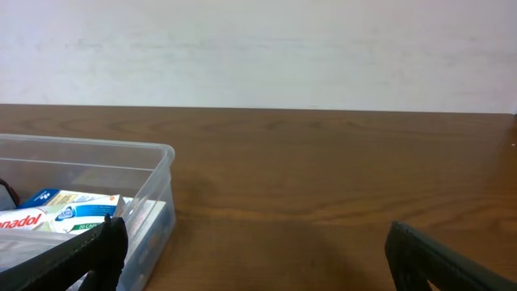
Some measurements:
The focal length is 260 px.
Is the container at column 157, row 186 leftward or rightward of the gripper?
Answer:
left
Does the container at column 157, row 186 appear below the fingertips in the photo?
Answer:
no
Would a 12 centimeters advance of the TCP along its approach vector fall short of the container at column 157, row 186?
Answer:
yes
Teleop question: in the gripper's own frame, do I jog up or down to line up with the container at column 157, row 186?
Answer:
down
